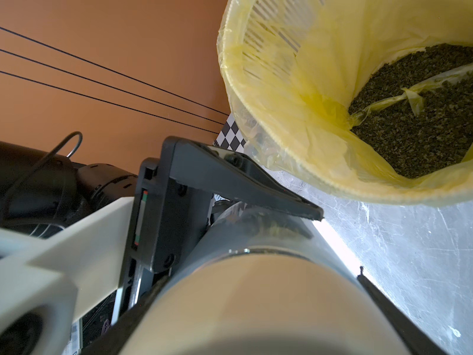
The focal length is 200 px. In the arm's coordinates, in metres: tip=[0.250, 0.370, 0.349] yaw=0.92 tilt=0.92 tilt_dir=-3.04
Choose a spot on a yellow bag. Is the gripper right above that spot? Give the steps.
Yellow bag: at (302, 52)
Spot straight below the gripper: (395, 230)
Error right in the image: about -0.052 m
Error up in the image: about 0.220 m
Image right, in the arm's axes = (cos(yaw), sin(yaw)) = (cos(0.92), sin(0.92)) = (0.606, 0.796)
Image up, in the arm's axes = (-sin(yaw), cos(yaw)) = (-0.796, 0.606)
Move = error right * image right + error up * image up = -0.052 * (0.606, 0.796) + 0.220 * (-0.796, 0.606) = (-0.207, 0.092) m
New position = tip + move = (0.250, 0.370) + (-0.207, 0.092) = (0.043, 0.462) m
Length of the move = sqrt((-0.207)^2 + 0.092^2) = 0.227 m
Lined up (within 0.02 m)? 0.227 >= 0.02, so no
